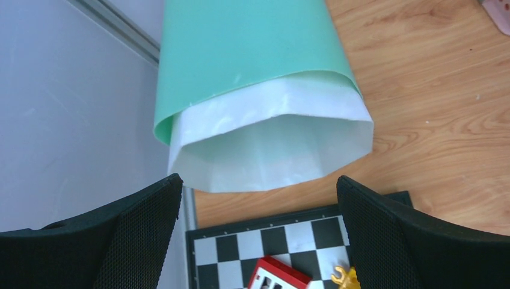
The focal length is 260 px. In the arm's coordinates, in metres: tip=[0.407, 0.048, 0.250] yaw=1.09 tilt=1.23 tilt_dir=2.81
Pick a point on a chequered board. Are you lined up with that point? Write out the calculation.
Chequered board: pixel (302, 237)
Where the gripper would land, going straight down: (321, 211)
Error right in the image ~ -0.027 m
Error up in the image ~ -0.032 m
Image right, in the arm's axes = (cos(yaw), sin(yaw)) = (cos(1.09), sin(1.09)) = (0.462, 0.887)
Image up, in the arm's axes = (-sin(yaw), cos(yaw)) = (-0.887, 0.462)
Move = error right * image right + error up * image up = -0.027 * (0.462, 0.887) + (-0.032) * (-0.887, 0.462) = (0.016, -0.039) m
New position = tip + move = (0.407, 0.048) + (0.016, -0.039) = (0.423, 0.009) m
Length of the move = sqrt(0.016**2 + (-0.039)**2) = 0.042 m
Lined up (within 0.02 m)? 0.042 >= 0.02, so no
